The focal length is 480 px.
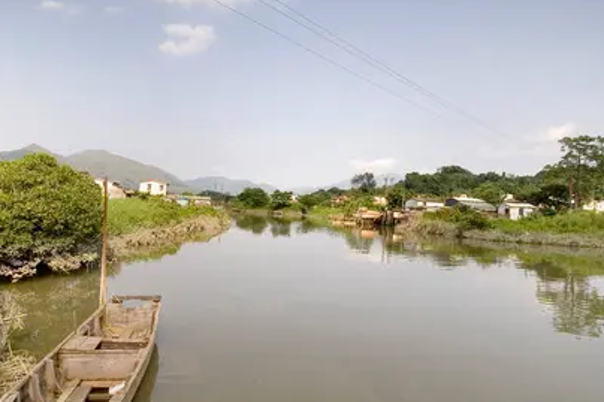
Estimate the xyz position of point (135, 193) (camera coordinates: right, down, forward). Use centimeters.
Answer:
(-2210, -96, 6213)

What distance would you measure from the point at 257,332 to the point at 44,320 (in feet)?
21.3

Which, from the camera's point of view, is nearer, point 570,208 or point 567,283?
point 567,283

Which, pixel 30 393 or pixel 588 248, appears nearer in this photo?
pixel 30 393

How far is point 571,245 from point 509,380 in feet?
118

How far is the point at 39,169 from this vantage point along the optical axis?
1929 centimetres

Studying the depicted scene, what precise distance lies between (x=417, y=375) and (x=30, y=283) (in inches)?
600

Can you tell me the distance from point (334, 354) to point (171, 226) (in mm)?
26673

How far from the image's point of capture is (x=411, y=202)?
7182cm

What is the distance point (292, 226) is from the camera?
59416 mm

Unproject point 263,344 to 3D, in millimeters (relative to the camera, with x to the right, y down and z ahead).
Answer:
(-1078, 3999, 13197)

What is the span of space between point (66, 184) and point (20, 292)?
4.90 m

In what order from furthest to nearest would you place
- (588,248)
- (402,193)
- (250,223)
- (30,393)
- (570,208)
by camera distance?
1. (402,193)
2. (250,223)
3. (570,208)
4. (588,248)
5. (30,393)

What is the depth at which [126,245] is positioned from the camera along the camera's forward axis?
28.0 meters

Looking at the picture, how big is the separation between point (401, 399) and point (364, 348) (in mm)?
3170

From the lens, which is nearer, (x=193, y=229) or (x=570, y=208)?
(x=193, y=229)

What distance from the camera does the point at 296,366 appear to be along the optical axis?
11.8 m

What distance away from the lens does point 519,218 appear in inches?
1987

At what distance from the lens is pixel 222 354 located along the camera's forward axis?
12181 millimetres

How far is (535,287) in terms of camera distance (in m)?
23.6

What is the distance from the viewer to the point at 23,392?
718 centimetres

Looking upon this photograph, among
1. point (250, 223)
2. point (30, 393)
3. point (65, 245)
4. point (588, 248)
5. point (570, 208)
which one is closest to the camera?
point (30, 393)

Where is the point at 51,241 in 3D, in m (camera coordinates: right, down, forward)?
(-10.24, 1.66, 19.04)
